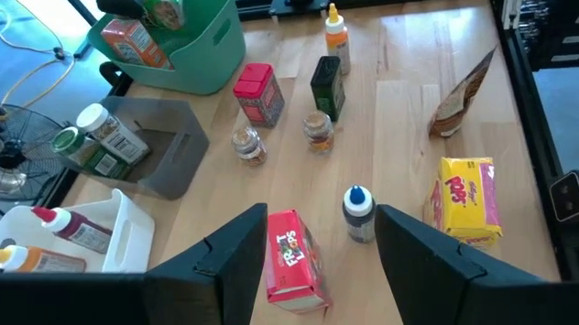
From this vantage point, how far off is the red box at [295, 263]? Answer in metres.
0.24 m.
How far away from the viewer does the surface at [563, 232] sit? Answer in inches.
12 in.
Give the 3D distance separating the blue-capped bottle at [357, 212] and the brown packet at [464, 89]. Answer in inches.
8 in.
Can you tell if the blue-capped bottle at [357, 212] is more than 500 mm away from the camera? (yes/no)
No.
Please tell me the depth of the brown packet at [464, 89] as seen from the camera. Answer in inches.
13 in.
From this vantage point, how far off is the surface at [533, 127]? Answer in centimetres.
38 cm.
